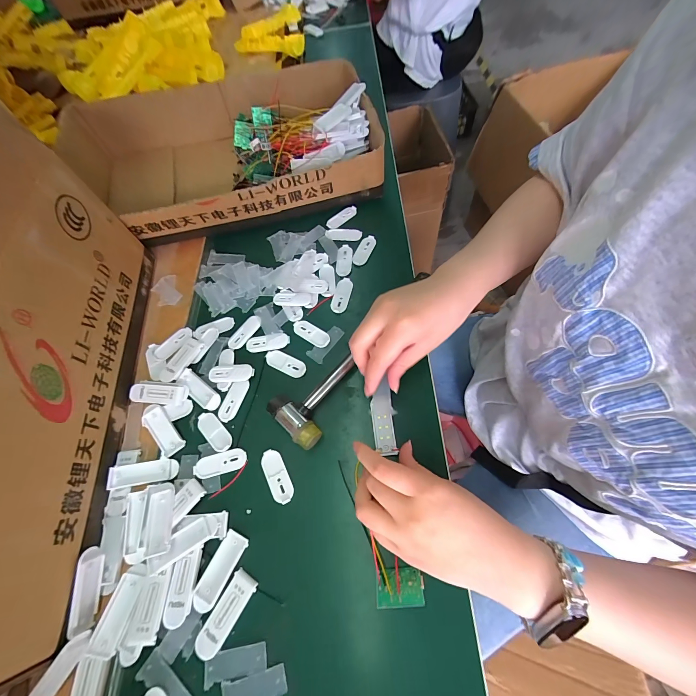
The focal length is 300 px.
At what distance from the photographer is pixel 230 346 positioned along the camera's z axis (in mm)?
348

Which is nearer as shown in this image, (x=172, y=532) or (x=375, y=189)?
(x=172, y=532)

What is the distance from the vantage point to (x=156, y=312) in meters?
0.38

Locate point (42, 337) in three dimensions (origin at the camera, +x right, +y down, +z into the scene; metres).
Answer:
(-0.248, -0.008, 0.242)

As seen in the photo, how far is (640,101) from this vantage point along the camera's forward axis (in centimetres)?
19.6

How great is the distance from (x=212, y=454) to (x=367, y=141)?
1.462 ft

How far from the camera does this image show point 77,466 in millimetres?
254

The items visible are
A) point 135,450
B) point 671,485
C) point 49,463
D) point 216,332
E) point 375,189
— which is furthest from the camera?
point 375,189

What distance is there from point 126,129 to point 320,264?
1.267 feet

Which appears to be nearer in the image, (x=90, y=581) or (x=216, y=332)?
(x=90, y=581)

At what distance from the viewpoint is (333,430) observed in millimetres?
300

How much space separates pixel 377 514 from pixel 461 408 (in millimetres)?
368

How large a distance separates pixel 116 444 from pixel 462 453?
0.91 meters

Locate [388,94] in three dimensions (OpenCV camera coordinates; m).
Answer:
(0.134, -0.830, 0.977)

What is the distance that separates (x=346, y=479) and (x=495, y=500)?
0.840ft

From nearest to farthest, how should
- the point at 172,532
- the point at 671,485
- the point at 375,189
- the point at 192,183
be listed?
1. the point at 671,485
2. the point at 172,532
3. the point at 375,189
4. the point at 192,183

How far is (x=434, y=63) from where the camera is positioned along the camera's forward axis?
932 mm

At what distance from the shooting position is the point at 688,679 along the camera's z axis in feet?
0.67

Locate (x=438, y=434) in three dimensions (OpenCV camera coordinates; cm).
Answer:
(9.5, 9.0, 31.2)

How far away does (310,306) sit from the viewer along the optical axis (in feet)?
1.20

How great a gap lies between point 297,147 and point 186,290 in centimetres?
25.4

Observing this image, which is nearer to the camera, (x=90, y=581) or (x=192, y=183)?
(x=90, y=581)

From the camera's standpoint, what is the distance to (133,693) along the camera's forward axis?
224mm
